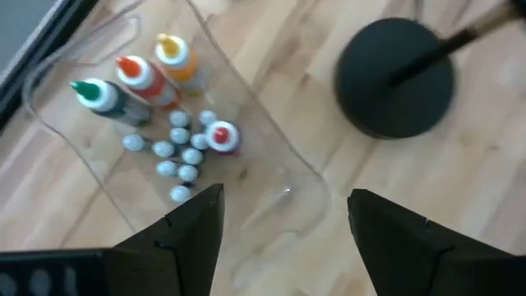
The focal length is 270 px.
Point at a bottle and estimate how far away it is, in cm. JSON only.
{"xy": [101, 95], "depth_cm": 23.6}
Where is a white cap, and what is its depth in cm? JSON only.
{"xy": [179, 193], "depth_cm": 30.1}
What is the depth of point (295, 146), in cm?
34.2
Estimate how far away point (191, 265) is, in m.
0.070
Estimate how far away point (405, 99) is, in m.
0.324
